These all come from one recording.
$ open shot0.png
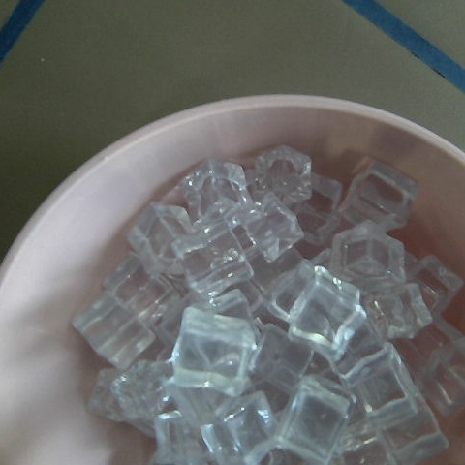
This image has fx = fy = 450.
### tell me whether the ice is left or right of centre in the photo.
right

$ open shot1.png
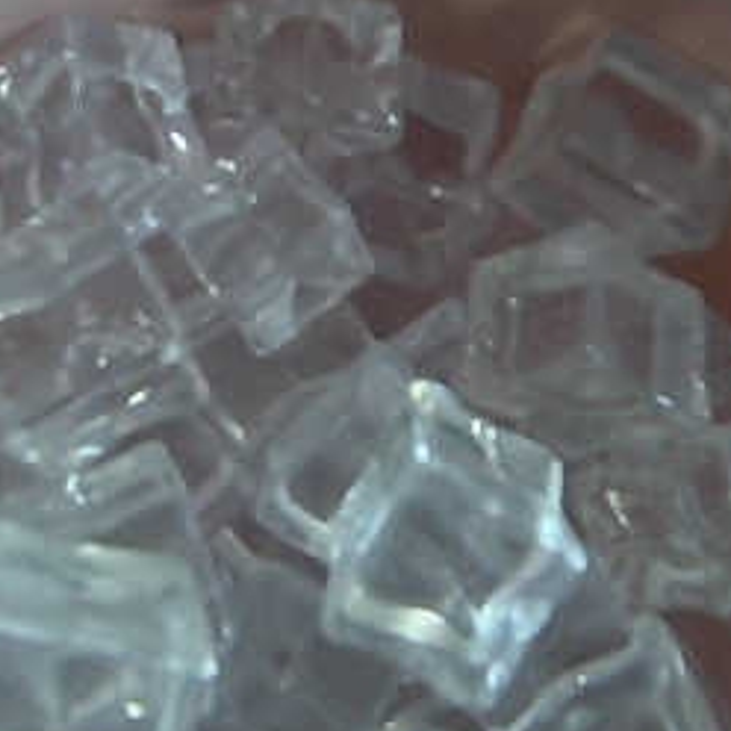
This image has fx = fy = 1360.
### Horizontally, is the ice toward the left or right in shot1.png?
right

